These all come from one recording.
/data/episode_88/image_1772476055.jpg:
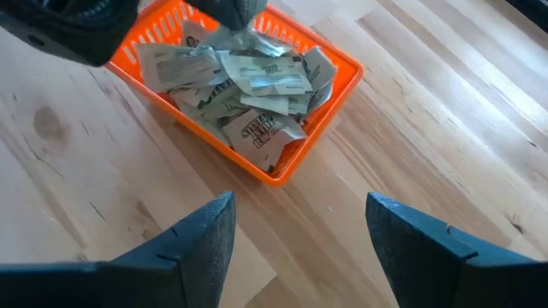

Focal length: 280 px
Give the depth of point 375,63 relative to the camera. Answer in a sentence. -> I'd estimate 27.8 cm.
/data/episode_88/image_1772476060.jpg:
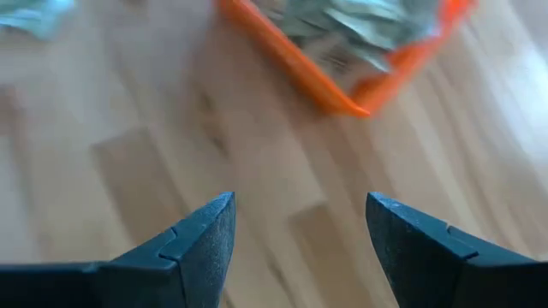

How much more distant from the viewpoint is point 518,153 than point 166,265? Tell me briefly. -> Roughly 16.5 cm farther from the camera.
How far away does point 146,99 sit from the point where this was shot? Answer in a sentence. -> Its depth is about 19.5 cm.
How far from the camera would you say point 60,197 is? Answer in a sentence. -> It's 18.1 cm away.
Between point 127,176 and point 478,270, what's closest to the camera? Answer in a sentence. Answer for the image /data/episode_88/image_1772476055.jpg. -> That would be point 478,270.
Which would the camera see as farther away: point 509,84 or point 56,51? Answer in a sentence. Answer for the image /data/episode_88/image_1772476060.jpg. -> Point 509,84 is the more distant one.
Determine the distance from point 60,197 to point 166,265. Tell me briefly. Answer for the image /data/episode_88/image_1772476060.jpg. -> Looks like 17.4 cm.
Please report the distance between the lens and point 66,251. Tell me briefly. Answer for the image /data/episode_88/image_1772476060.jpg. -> Around 17.7 cm.
